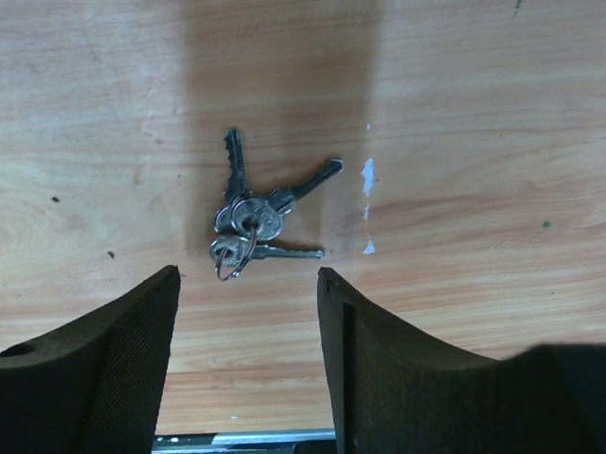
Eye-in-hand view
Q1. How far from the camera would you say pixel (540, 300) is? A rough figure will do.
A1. Pixel (540, 300) sits about 19 cm away.

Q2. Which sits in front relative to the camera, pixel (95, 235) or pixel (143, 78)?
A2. Pretty sure it's pixel (143, 78).

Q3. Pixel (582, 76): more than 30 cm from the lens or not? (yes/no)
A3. no

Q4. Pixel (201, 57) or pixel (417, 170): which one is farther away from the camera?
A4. That would be pixel (417, 170).

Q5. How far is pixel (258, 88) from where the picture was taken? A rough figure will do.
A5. It's 12 cm away.

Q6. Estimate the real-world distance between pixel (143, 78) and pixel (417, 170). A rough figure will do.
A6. About 9 cm, straight-line.

